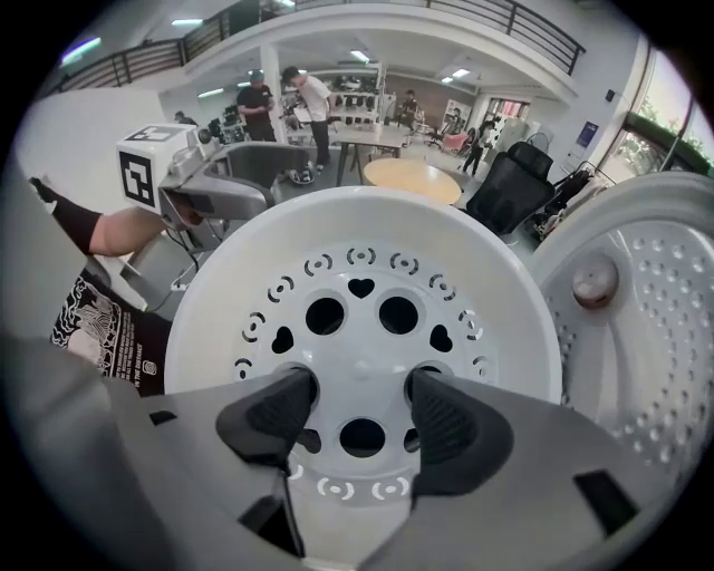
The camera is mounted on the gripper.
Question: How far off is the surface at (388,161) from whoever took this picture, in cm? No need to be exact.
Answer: approximately 110 centimetres

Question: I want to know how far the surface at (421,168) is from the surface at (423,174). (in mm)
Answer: approximately 113 millimetres

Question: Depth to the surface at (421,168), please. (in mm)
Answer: approximately 1068 millimetres

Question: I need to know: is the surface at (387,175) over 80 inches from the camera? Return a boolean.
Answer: false

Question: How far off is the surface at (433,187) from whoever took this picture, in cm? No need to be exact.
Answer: approximately 91 centimetres

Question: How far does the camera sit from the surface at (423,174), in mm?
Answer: approximately 1012 millimetres

